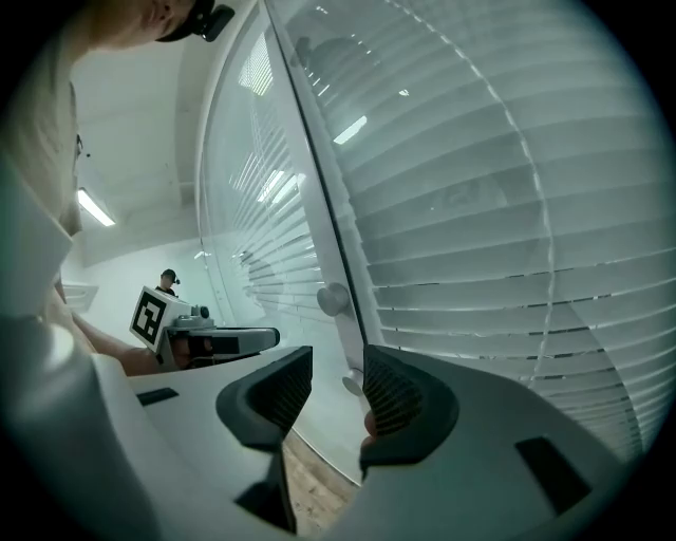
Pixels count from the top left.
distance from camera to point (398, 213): 12.3 centimetres.
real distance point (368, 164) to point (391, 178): 2.7 centimetres.
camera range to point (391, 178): 11.9 centimetres.
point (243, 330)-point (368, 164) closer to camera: Point (368, 164).
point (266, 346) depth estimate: 19.0 centimetres.
